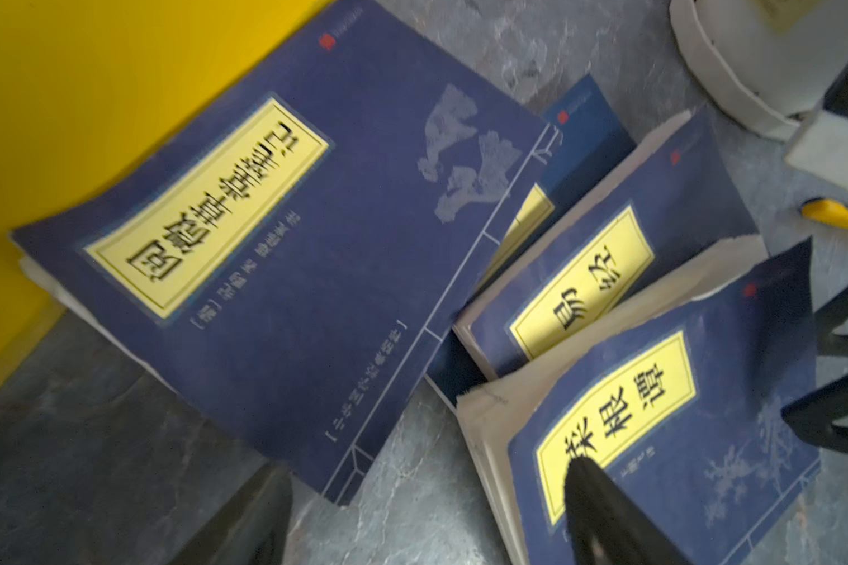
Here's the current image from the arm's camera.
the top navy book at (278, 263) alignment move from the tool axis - Left by 2.1 inches; up by 0.9 inches
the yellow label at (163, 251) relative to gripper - Left by 3.6 inches; up by 1.3 inches; forward by 2.5 inches
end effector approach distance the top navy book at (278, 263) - 2.9 inches
